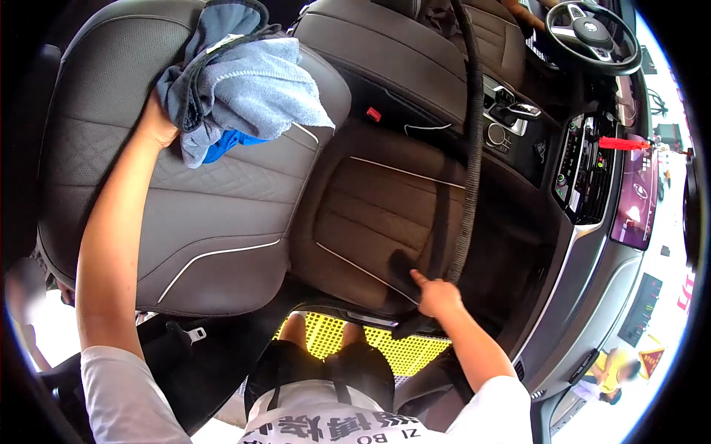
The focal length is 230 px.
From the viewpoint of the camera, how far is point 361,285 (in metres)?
0.655

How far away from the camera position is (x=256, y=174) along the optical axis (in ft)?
1.428

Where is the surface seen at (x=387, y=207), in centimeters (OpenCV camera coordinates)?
(9.8, -2.7, 63.6)

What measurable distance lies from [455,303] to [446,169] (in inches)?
14.12

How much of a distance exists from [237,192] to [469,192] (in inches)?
19.65

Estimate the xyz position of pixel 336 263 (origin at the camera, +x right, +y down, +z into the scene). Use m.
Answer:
(-0.045, 0.139, 0.671)

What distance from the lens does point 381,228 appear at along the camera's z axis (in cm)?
64.2

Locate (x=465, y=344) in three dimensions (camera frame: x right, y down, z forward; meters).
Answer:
(0.206, 0.230, 0.331)

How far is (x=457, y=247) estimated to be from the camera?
0.509 meters

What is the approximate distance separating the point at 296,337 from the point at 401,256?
1.801ft

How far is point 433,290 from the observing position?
0.449 meters

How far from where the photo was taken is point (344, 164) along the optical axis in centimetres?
64.6

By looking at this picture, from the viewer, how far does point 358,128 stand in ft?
2.031

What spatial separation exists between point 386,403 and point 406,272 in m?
0.658

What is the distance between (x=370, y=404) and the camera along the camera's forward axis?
39.9 cm

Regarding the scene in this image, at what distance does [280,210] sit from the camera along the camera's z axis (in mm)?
546
